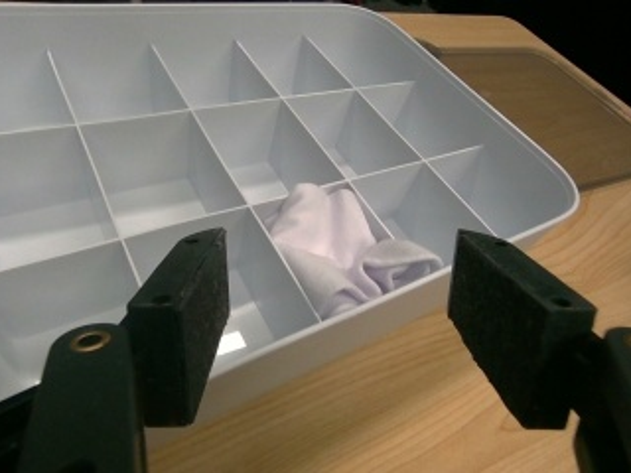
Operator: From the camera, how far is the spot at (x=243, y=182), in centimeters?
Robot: 29.6 centimeters
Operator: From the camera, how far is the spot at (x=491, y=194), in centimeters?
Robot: 30.5 centimeters
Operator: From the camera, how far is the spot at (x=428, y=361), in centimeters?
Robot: 25.0 centimeters
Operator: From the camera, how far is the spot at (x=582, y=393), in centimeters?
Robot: 6.8 centimeters
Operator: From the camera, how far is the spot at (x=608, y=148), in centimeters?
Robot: 47.0 centimeters
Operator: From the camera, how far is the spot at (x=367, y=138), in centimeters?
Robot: 31.0 centimeters
